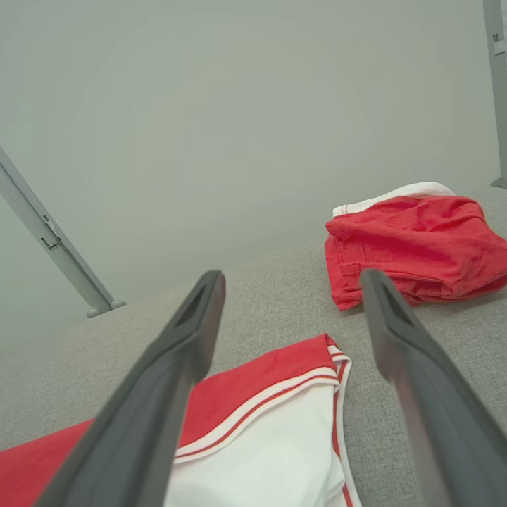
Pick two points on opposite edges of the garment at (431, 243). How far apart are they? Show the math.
Physical span ≈ 14.6 cm
Opposite edges: (325, 254), (499, 237)
Span in the image = √((499 − 325)² + (254 − 237)²) = 175 px
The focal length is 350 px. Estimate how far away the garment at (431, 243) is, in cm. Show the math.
Depth = focal length × physical span / span in the image = 350 × 14.6 / 175 = 29.2 cm
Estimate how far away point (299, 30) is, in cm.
56.6
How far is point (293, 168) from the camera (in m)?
0.68
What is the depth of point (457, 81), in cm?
58.6
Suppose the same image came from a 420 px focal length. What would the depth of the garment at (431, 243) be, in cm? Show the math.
Depth = focal length × physical span / span in the image = 420 × 14.6 / 175 = 35.0 cm
